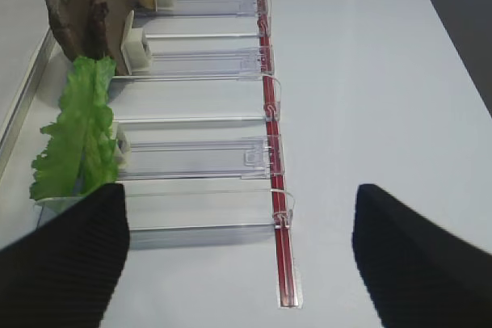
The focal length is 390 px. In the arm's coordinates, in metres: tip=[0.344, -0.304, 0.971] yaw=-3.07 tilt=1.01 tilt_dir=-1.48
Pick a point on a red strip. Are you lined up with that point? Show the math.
Red strip: at (273, 150)
Where the gripper would land, going straight down: (247, 316)
Error right in the image ≈ 0.024 m
Error up in the image ≈ 0.131 m
Image right, in the arm's axes = (cos(yaw), sin(yaw)) = (cos(-3.07), sin(-3.07)) = (-0.997, -0.072)
Image up, in the arm's axes = (-sin(yaw), cos(yaw)) = (0.072, -0.997)
Move = error right × image right + error up × image up = 0.024 × (-0.997, -0.072) + 0.131 × (0.072, -0.997) = (-0.014, -0.132) m
Target = tip + move = (0.344, -0.304) + (-0.014, -0.132) = (0.330, -0.436) m
Length of the move = √((-0.014)² + (-0.132)²) = 0.133 m
Lined up (within 0.02 m)? 0.133 ≥ 0.02, so no
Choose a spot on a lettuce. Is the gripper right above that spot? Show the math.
Lettuce: at (80, 130)
Where the gripper would land, going straight down: (247, 316)
Error right in the image ≈ -0.108 m
Error up in the image ≈ 0.099 m
Image right, in the arm's axes = (cos(yaw), sin(yaw)) = (cos(-3.07), sin(-3.07)) = (-0.997, -0.072)
Image up, in the arm's axes = (-sin(yaw), cos(yaw)) = (0.072, -0.997)
Move = error right × image right + error up × image up = -0.108 × (-0.997, -0.072) + 0.099 × (0.072, -0.997) = (0.115, -0.091) m
Target = tip + move = (0.344, -0.304) + (0.115, -0.091) = (0.459, -0.395) m
Length of the move = √(0.115² + (-0.091)²) = 0.147 m
Lined up (within 0.02 m)? 0.147 ≥ 0.02, so no
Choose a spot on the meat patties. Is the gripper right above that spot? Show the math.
Meat patties: at (83, 16)
Where the gripper would land, going straight down: (247, 316)
Error right in the image ≈ -0.139 m
Error up in the image ≈ 0.227 m
Image right, in the arm's axes = (cos(yaw), sin(yaw)) = (cos(-3.07), sin(-3.07)) = (-0.997, -0.072)
Image up, in the arm's axes = (-sin(yaw), cos(yaw)) = (0.072, -0.997)
Move = error right × image right + error up × image up = -0.139 × (-0.997, -0.072) + 0.227 × (0.072, -0.997) = (0.155, -0.216) m
Target = tip + move = (0.344, -0.304) + (0.155, -0.216) = (0.499, -0.520) m
Length of the move = √(0.155² + (-0.216)²) = 0.266 m
Lined up (within 0.02 m)? 0.266 ≥ 0.02, so no
